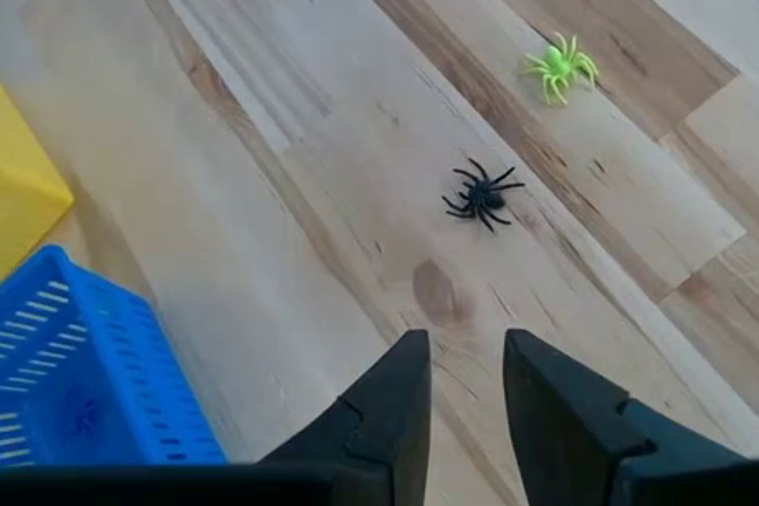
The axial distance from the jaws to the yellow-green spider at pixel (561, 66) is 15.4cm.
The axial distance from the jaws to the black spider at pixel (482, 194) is 13.3cm.
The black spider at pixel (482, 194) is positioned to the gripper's right.
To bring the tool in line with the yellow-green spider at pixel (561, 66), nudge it right.
